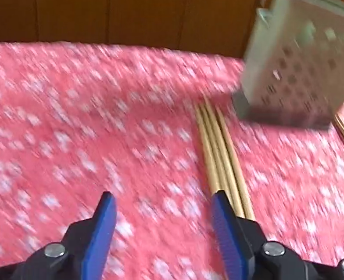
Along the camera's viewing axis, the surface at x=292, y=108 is 10.5 inches out.
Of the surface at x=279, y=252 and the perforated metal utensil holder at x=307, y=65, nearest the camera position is the surface at x=279, y=252.
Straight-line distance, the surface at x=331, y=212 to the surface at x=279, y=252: 6.9 inches.
